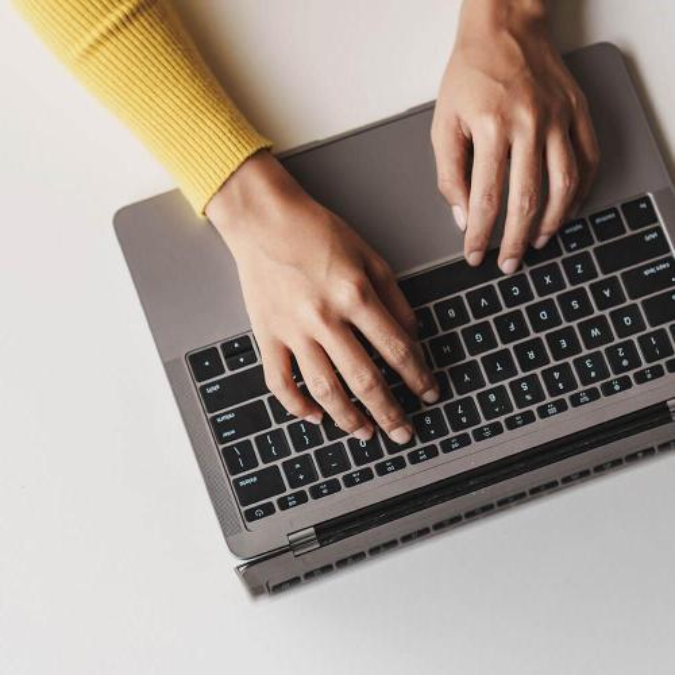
Operator: What's the biggest dimension of the black keycap located at (631, 250) in cm?
Robot: approximately 4.1 cm
